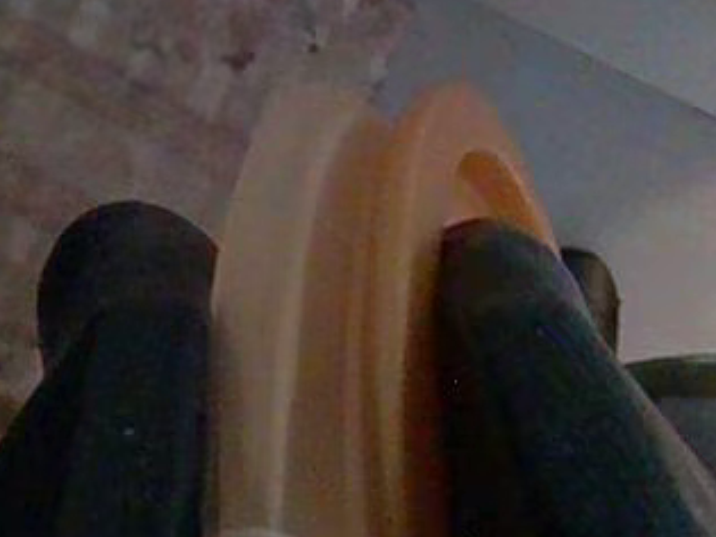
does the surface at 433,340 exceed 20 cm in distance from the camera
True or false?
False.
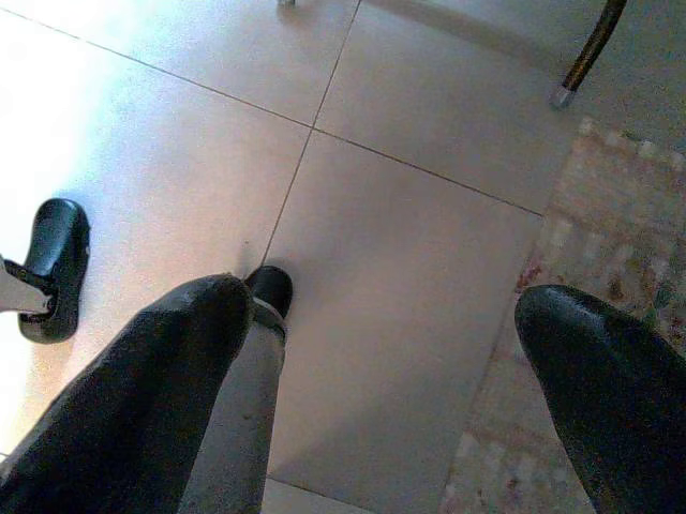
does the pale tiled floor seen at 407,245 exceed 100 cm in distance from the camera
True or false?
False.
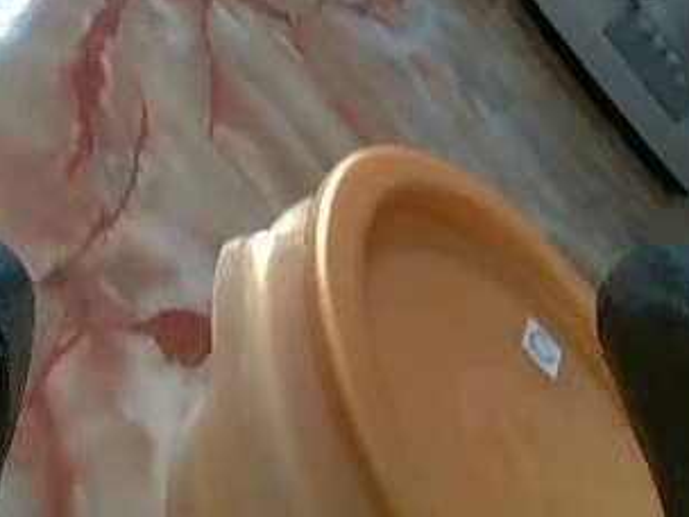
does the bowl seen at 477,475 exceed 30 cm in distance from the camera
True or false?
False.
